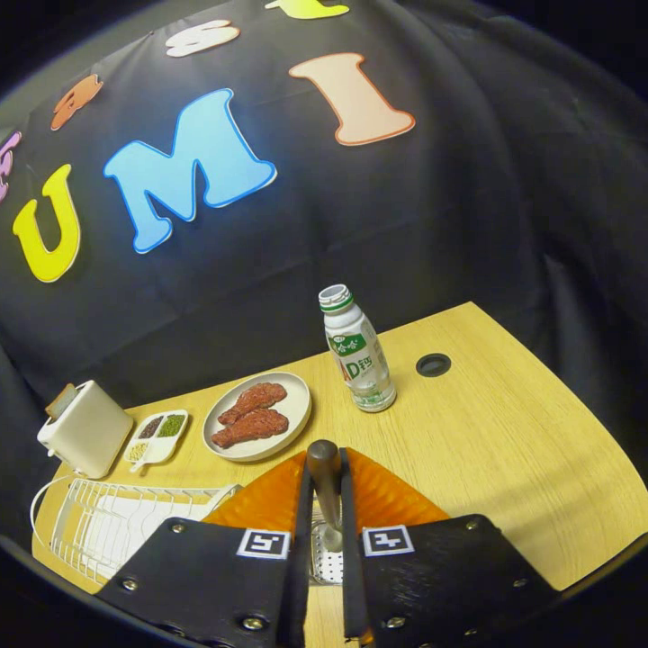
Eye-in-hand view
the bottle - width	5.4 cm
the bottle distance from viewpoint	31.7 cm
